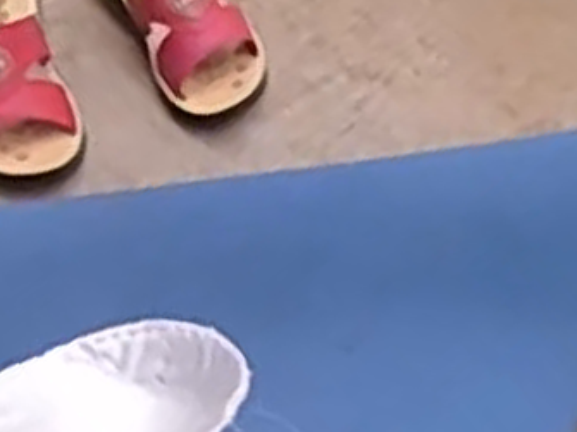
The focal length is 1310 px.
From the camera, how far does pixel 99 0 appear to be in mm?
1133

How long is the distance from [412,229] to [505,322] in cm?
8.8

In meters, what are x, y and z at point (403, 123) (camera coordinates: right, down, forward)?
(0.091, -0.074, 1.030)

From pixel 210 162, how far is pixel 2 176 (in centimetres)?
15.9

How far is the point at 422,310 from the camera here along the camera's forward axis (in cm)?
86.0

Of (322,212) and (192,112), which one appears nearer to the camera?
(322,212)

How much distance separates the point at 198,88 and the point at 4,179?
16.4 centimetres

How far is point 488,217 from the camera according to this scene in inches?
34.34

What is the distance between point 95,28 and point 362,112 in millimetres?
245

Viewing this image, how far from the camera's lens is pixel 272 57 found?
1.07 meters

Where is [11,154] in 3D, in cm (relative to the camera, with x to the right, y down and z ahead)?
(-21.1, -4.7, 101.9)

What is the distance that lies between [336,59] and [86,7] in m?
0.22

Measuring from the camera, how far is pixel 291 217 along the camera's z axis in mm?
894

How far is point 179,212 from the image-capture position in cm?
91.6

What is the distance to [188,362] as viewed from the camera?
1.776 feet

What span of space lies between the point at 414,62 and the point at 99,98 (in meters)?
0.26

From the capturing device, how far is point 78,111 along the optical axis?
1.03 metres

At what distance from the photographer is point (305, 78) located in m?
1.06

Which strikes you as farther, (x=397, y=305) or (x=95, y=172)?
(x=95, y=172)

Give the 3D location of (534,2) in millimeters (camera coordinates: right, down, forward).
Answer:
(214, -186, 1123)

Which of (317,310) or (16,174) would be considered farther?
(16,174)
